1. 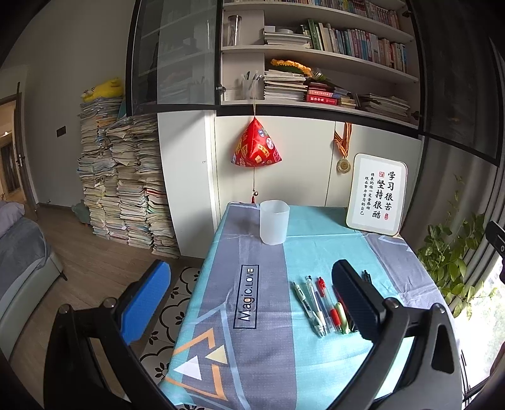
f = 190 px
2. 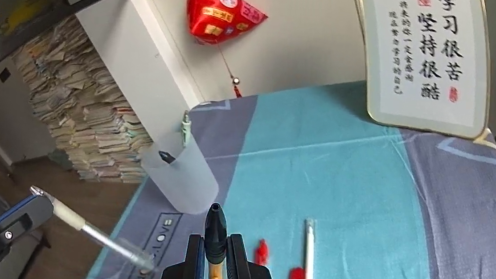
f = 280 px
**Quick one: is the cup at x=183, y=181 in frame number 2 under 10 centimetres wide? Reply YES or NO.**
YES

